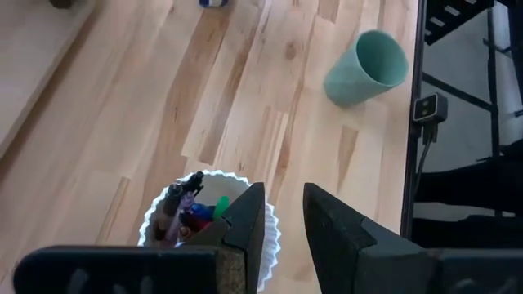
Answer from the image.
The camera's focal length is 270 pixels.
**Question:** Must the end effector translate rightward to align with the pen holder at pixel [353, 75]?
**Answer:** Yes

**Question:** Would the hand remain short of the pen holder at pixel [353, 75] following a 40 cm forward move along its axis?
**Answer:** No

